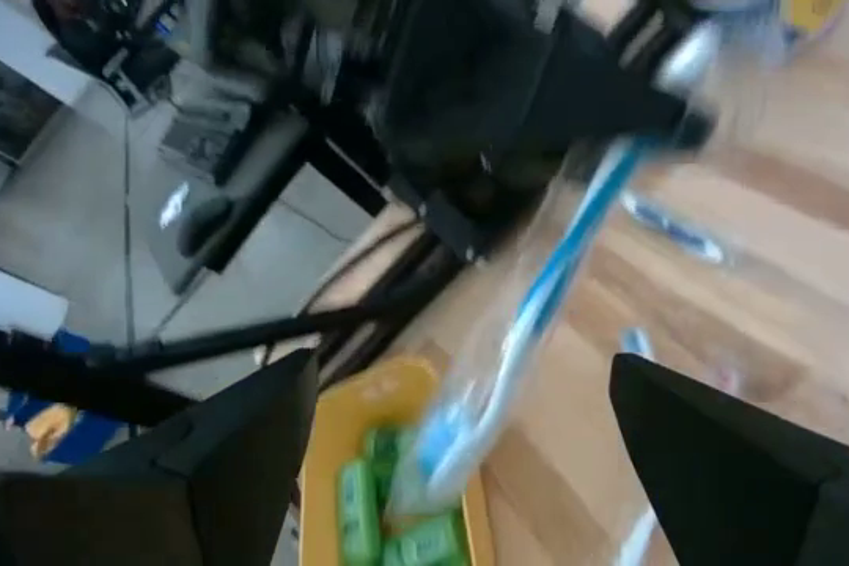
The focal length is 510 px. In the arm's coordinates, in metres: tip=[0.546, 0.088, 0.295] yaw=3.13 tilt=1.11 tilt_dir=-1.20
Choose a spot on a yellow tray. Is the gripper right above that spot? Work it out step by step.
Yellow tray: at (382, 398)
Where the gripper would land: (742, 551)
Gap right in the image ≈ -0.238 m
Gap up in the image ≈ 0.139 m
Image right, in the arm's axes = (cos(yaw), sin(yaw)) = (cos(3.13), sin(3.13)) = (-1.000, 0.012)
Image up, in the arm's axes = (-sin(yaw), cos(yaw)) = (-0.012, -1.000)
Move = gap right × image right + gap up × image up = -0.238 × (-1.000, 0.012) + 0.139 × (-0.012, -1.000) = (0.236, -0.142) m
New position = tip + move = (0.546, 0.088) + (0.236, -0.142) = (0.782, -0.054) m
Length of the move = √(0.236² + (-0.142)²) = 0.275 m
Lined up (within 0.02 m)? 0.275 ≥ 0.02, so no
